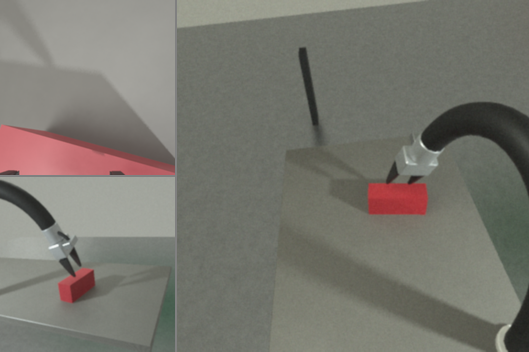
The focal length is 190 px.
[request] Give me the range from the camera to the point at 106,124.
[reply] I'd estimate 23.5 cm.
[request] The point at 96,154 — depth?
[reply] Looks like 15.1 cm.
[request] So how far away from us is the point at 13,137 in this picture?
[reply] Close to 18.3 cm.
